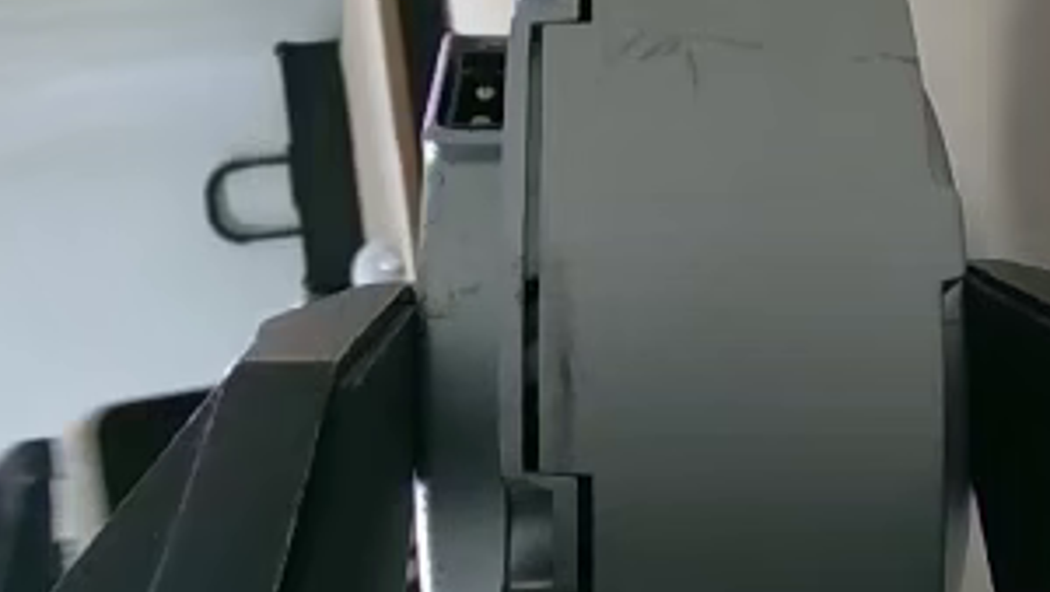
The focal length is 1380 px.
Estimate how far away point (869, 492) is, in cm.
8.3
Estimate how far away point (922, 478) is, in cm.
8.2
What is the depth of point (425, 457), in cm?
9.5
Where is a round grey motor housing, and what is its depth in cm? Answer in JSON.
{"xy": [691, 527], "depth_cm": 8.3}
